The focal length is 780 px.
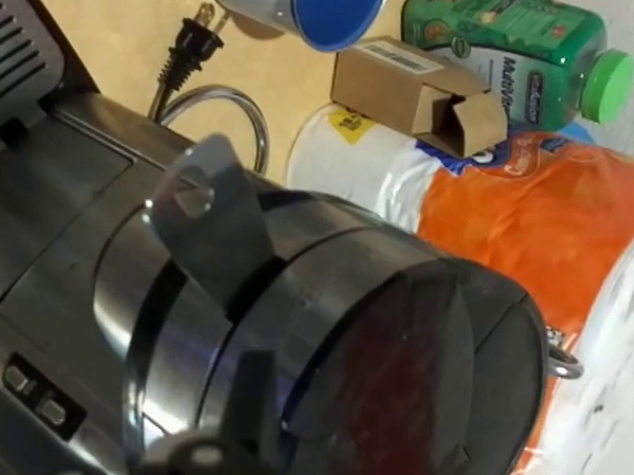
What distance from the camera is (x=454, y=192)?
59.1 centimetres

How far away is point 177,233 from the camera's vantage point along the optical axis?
0.180m

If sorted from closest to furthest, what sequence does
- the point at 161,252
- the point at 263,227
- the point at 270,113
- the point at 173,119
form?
the point at 263,227 → the point at 161,252 → the point at 173,119 → the point at 270,113

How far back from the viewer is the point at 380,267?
0.713ft

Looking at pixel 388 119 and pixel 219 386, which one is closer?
pixel 219 386

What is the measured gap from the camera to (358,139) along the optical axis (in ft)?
2.105

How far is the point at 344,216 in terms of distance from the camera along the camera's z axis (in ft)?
0.810

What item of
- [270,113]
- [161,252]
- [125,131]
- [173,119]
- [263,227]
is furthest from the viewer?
[270,113]

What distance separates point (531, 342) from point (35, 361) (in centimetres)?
21.3

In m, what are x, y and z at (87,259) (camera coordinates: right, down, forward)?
(-0.106, 0.011, 0.362)

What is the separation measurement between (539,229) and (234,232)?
1.314 feet

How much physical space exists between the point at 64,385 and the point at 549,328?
1.121 ft

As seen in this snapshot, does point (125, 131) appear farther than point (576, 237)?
No

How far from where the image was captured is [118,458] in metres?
0.304

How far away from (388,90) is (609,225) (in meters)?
0.205

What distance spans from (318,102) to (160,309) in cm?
46.0

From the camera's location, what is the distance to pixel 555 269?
0.537 m

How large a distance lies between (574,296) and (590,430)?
16.6cm

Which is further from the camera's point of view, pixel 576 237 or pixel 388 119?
pixel 388 119

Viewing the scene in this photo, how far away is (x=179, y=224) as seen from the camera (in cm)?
17.9

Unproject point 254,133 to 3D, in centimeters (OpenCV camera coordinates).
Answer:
(-4.9, -8.1, 61.6)

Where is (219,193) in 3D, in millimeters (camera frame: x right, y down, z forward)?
(-23, -10, 185)

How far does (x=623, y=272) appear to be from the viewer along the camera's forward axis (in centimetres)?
51.9
